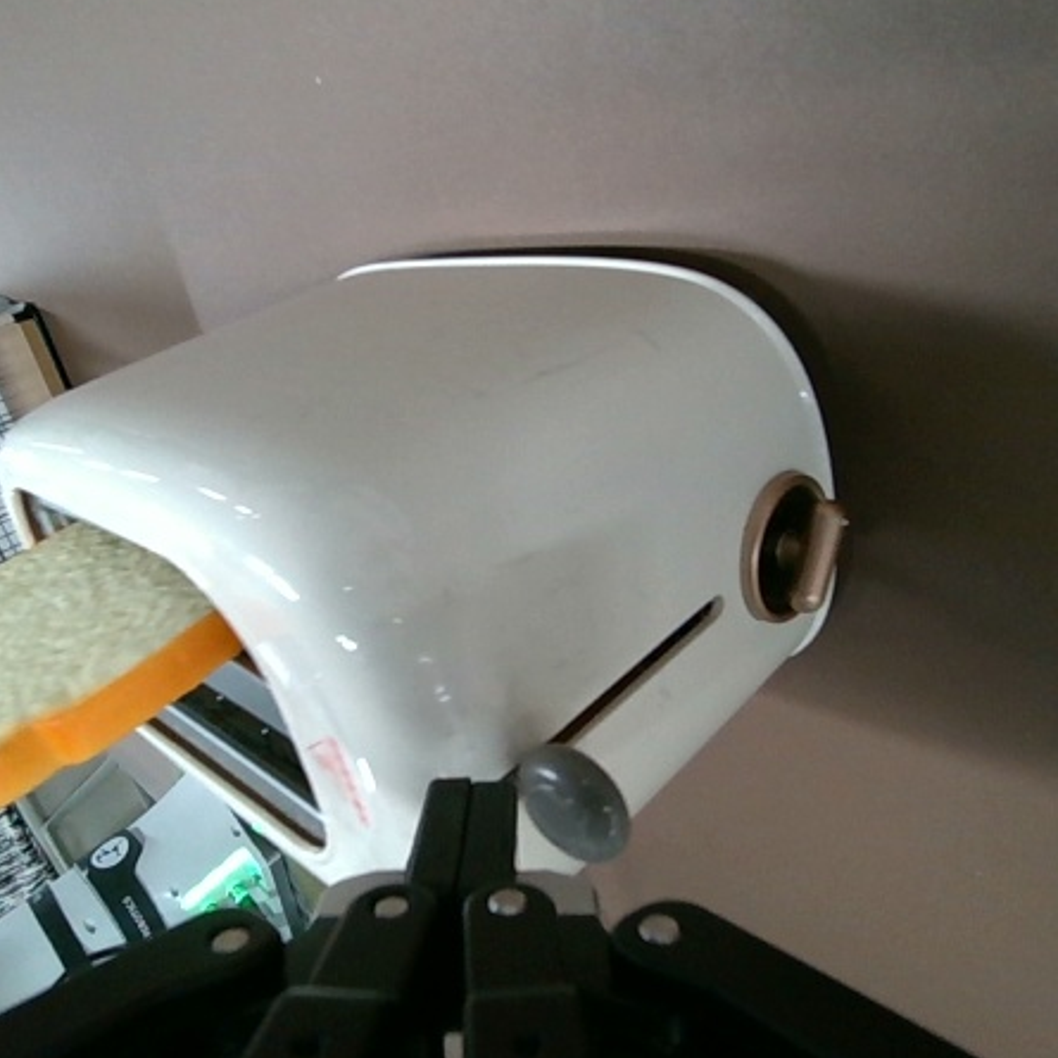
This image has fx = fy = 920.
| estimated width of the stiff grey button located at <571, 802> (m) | 0.024 |
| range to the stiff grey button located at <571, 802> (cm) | 16.7 |
